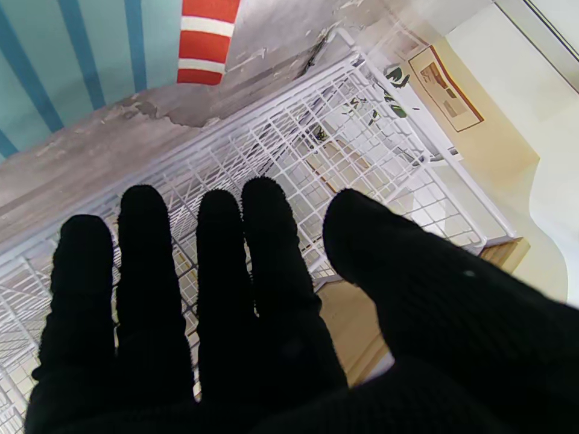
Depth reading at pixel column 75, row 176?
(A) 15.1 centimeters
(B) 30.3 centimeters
(A) 15.1 centimeters
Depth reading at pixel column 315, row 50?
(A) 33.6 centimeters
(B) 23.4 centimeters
(B) 23.4 centimeters
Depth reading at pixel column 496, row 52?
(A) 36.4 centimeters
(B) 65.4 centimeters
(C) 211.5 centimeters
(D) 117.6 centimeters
(B) 65.4 centimeters
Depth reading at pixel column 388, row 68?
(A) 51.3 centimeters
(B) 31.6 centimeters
(A) 51.3 centimeters
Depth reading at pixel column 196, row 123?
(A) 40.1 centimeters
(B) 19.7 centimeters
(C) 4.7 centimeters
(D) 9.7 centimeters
(B) 19.7 centimeters
